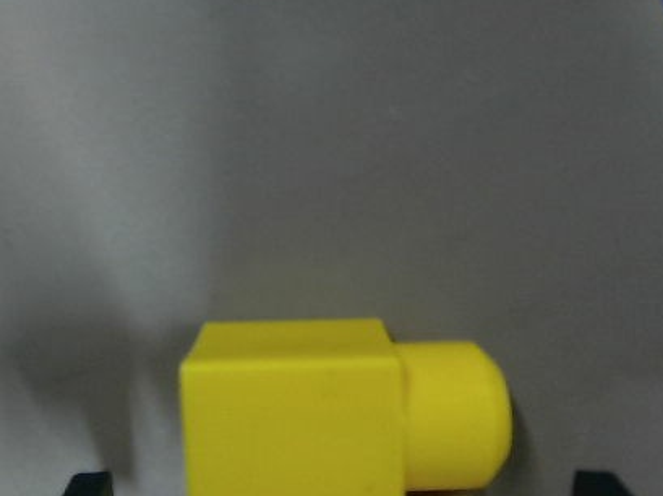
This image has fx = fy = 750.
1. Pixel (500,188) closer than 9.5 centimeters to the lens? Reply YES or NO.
NO
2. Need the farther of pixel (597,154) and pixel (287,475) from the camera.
Pixel (597,154), it's more distant.
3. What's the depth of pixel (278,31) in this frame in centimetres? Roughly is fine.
I'd estimate 15 centimeters.
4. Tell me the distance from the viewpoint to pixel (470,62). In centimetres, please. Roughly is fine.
About 15 centimeters.
